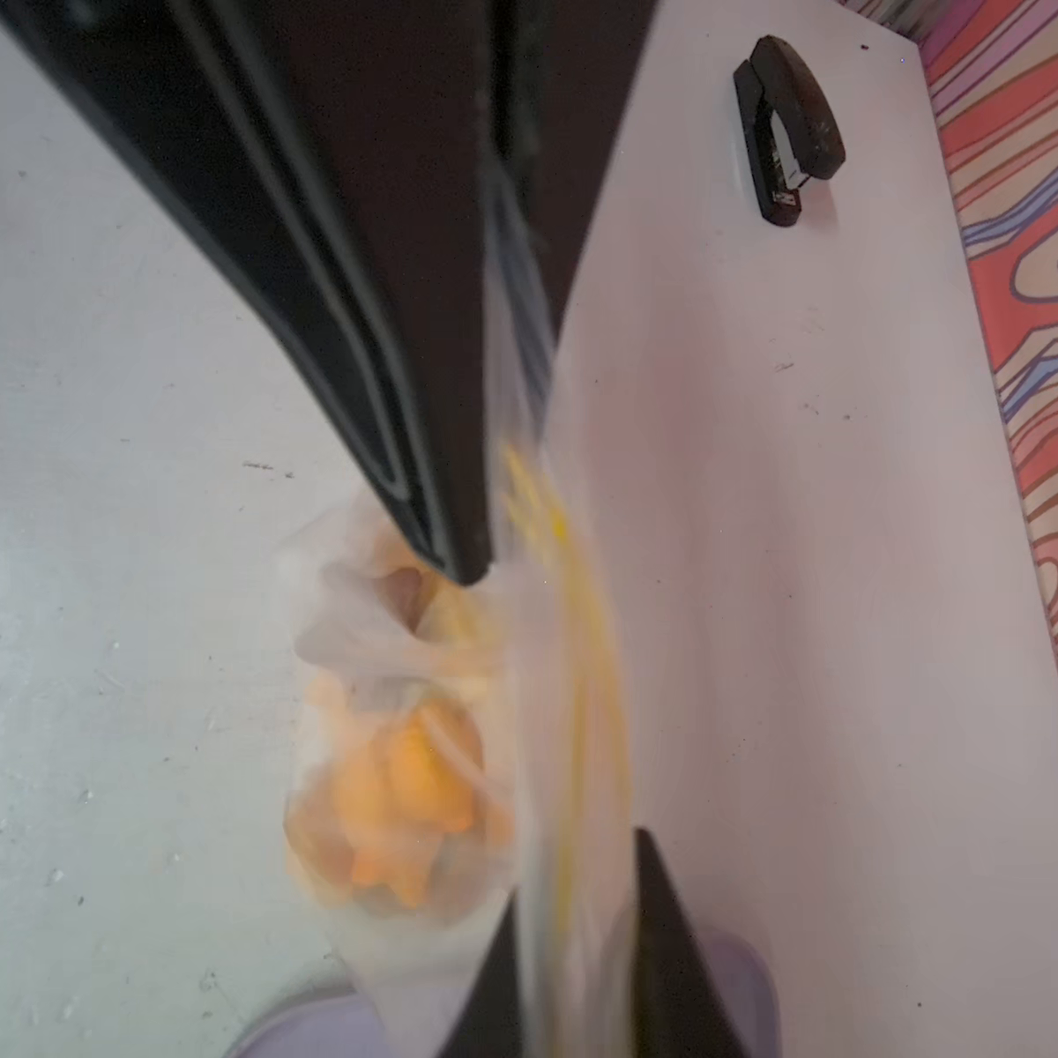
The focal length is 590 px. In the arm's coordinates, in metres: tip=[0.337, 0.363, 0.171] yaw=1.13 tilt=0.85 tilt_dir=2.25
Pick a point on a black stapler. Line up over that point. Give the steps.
Black stapler: pixel (789, 129)
Going straight down, the gripper lands at: (424, 773)
Error right in the image ≈ 0.177 m
Error up in the image ≈ 0.340 m
Image right, in the arm's axes = (cos(yaw), sin(yaw)) = (cos(1.13), sin(1.13)) = (0.427, 0.904)
Image up, in the arm's axes = (-sin(yaw), cos(yaw)) = (-0.904, 0.427)
Move = error right × image right + error up × image up = 0.177 × (0.427, 0.904) + 0.340 × (-0.904, 0.427) = (-0.232, 0.305) m
Target = tip + move = (0.337, 0.363) + (-0.232, 0.305) = (0.105, 0.668) m
Distance to move = √((-0.232)² + 0.305²) = 0.383 m
Lined up to begin with (within 0.02 m)? 0.383 ≥ 0.02, so no
